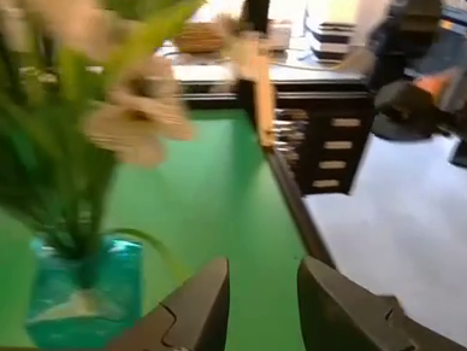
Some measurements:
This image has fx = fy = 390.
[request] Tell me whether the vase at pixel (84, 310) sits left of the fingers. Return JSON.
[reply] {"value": true}
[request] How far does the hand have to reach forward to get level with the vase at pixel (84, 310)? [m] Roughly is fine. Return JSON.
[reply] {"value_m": 0.09}
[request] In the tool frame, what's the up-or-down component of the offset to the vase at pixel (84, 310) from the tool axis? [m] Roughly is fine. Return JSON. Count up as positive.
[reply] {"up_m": -0.07}
